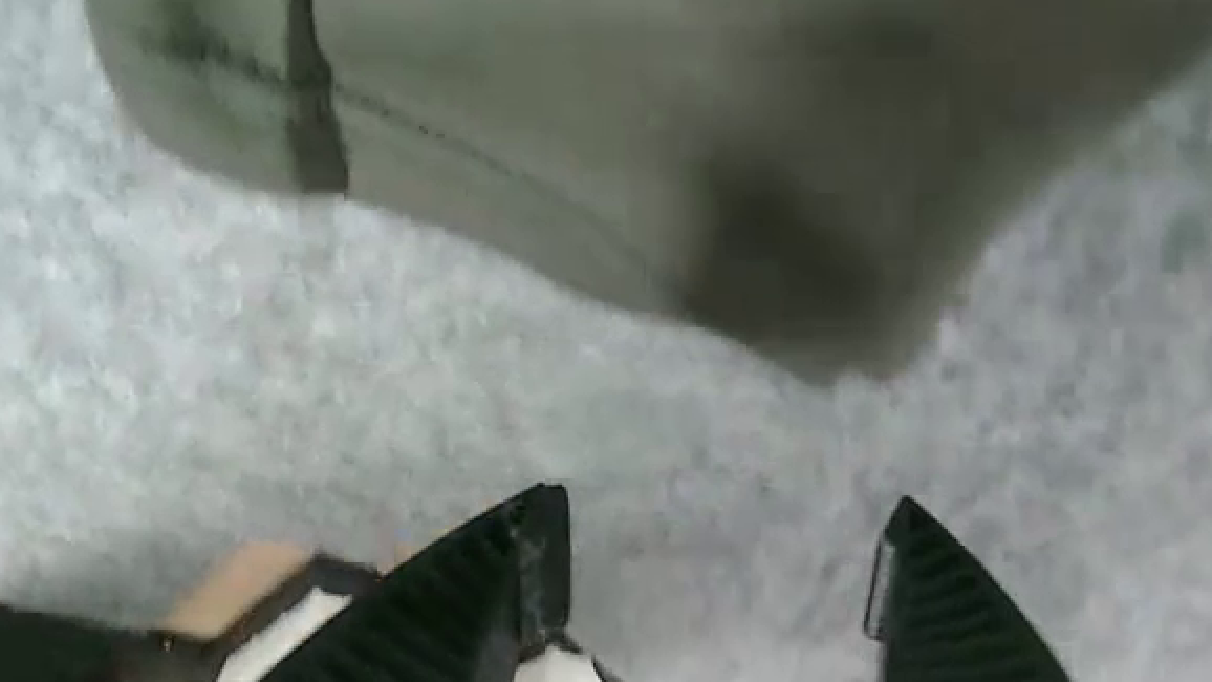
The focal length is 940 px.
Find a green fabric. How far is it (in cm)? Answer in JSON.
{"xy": [749, 97], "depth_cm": 12.9}
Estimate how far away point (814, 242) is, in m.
0.14
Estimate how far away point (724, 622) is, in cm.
20.4
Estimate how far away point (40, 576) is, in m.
0.23
